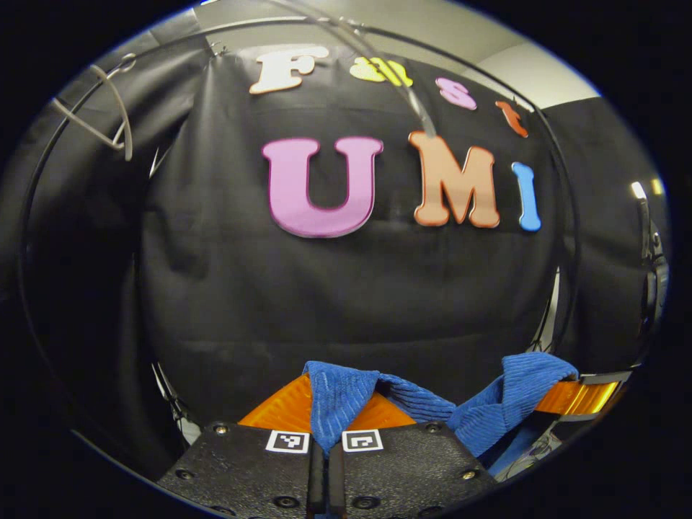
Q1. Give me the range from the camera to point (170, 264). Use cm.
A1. 43.1 cm.

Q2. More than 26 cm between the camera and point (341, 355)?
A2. Yep.

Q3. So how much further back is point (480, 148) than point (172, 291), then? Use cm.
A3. 14.7 cm.

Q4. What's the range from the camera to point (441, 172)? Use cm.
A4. 54.5 cm.

